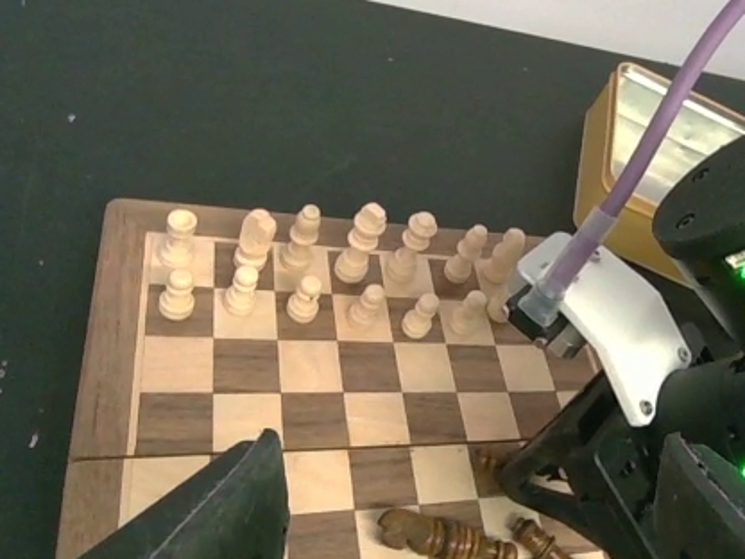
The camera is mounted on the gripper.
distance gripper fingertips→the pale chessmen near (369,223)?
273 mm

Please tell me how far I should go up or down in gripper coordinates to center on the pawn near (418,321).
down 133 mm

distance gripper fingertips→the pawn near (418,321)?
285 mm

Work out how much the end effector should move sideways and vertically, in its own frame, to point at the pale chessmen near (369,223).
left 56 mm / down 77 mm

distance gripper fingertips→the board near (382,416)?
260 mm

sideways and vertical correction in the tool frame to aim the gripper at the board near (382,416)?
left 47 mm / down 157 mm

